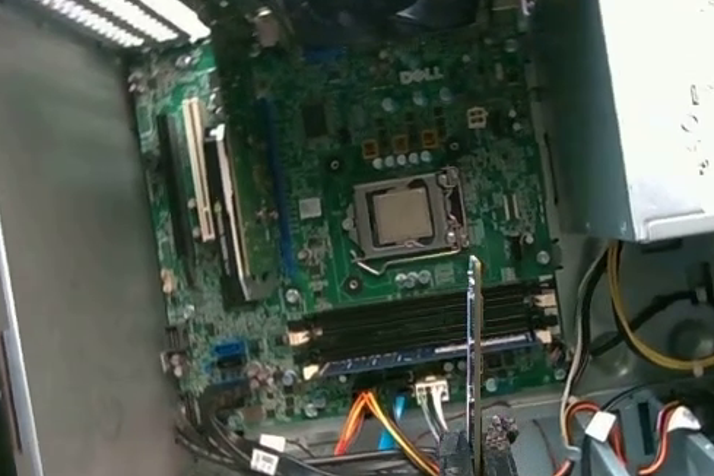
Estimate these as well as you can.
Input: Would you mind estimating how wide the CPU socket is? I need it in centimetres.
Output: 4.7
Input: Depth to the CPU socket, please. I need it in centimetres.
Output: 35.3
Input: Give the true size of the CPU socket along its longest axis. I need it in centimetres.
Output: 7.2
